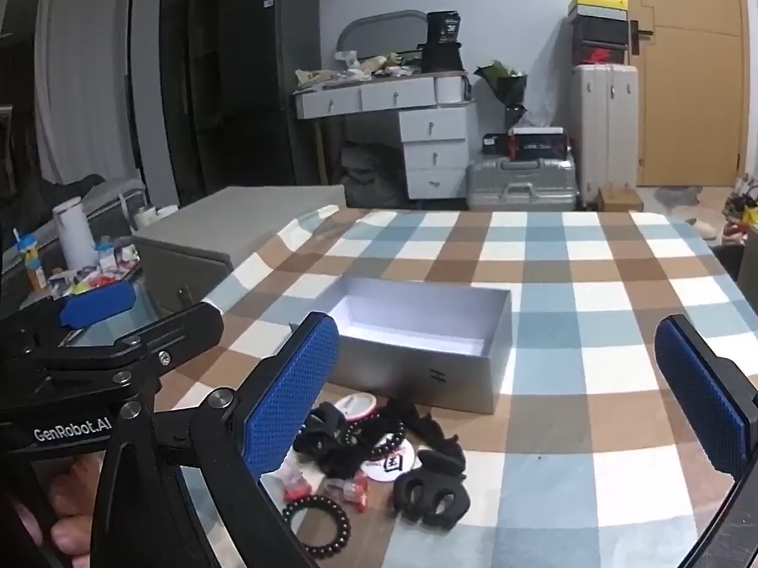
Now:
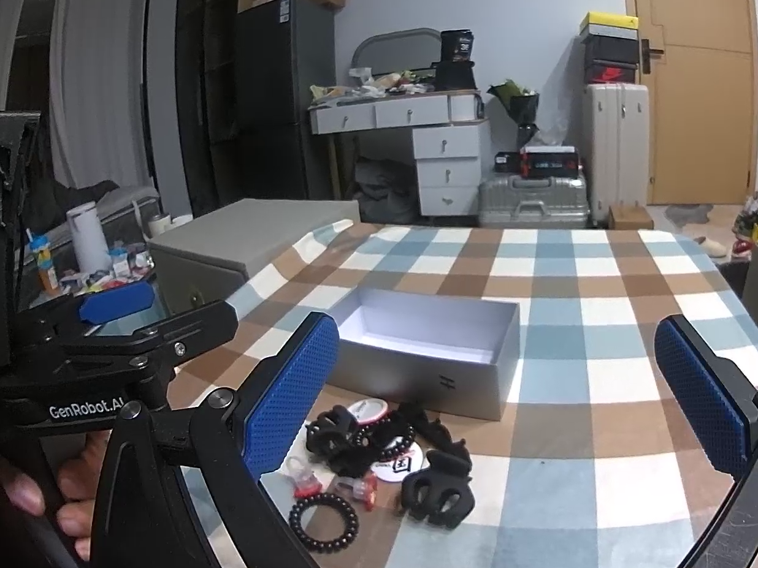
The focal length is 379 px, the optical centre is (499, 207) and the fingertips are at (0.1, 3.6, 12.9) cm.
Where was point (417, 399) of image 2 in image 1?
[407, 393]
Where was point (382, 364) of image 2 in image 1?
[371, 358]
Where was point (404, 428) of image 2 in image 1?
[394, 424]
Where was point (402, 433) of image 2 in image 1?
[392, 429]
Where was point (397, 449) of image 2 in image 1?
[388, 447]
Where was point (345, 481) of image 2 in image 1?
[335, 482]
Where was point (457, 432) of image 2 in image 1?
[449, 428]
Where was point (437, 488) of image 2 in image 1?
[430, 488]
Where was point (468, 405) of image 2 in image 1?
[459, 398]
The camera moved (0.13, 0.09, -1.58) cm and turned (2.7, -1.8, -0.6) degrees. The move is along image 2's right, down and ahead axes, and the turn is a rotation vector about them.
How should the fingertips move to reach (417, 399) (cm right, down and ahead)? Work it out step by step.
Same point in image 1: (407, 393)
Lens distortion: too large to triangulate
Depth by eye ≈ 29.1 cm
Right of the camera ≈ -7.1 cm
Down from the camera ≈ 16.6 cm
Offset = (right, down, depth) - fingertips = (-7.1, 16.6, 29.1) - (0.1, 3.6, 12.9) = (-7.2, 13.0, 16.2) cm
Between the fingers? no
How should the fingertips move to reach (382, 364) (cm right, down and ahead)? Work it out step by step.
Same point in image 1: (371, 358)
Lens distortion: too large to triangulate
Depth by eye ≈ 28.7 cm
Right of the camera ≈ -9.8 cm
Down from the camera ≈ 13.2 cm
Offset = (right, down, depth) - fingertips = (-9.8, 13.2, 28.7) - (0.1, 3.6, 12.9) = (-9.9, 9.6, 15.8) cm
Between the fingers? no
